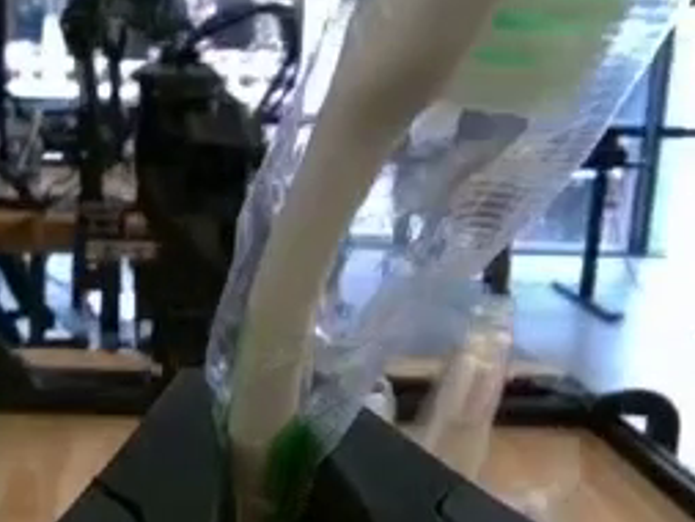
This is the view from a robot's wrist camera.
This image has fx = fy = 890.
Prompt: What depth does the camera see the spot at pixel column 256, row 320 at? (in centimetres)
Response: Around 8.1 cm

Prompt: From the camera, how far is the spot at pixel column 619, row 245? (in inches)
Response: Around 192.4 in

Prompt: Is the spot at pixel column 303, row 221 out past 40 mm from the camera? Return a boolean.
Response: True

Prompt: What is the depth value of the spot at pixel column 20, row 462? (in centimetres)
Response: Around 64.8 cm

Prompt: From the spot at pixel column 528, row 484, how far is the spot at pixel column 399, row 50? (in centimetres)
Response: Around 67.4 cm

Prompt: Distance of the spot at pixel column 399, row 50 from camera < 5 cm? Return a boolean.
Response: False

